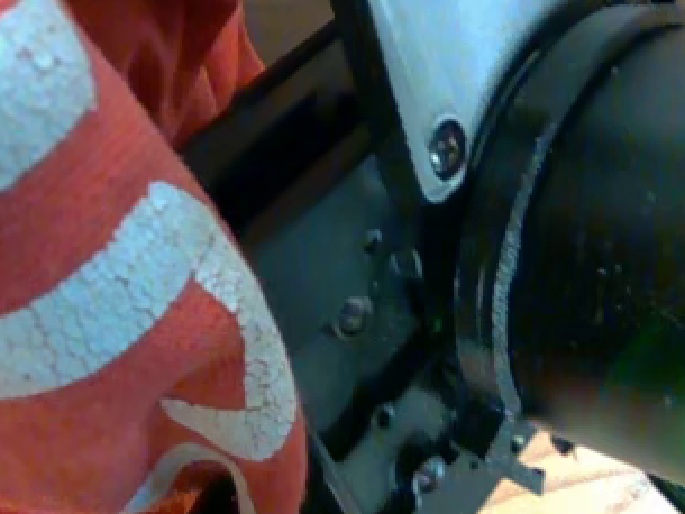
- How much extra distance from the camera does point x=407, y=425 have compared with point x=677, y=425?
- Around 2.6 centimetres, I think.
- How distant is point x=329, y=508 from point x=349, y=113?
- Somewhere around 5.0 centimetres.
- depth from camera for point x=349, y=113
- Estimated at 9.8 centimetres.
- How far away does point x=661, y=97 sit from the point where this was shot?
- 8.0 centimetres or so.
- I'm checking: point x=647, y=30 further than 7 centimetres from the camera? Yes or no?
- Yes
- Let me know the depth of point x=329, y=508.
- 8.0 centimetres, roughly.
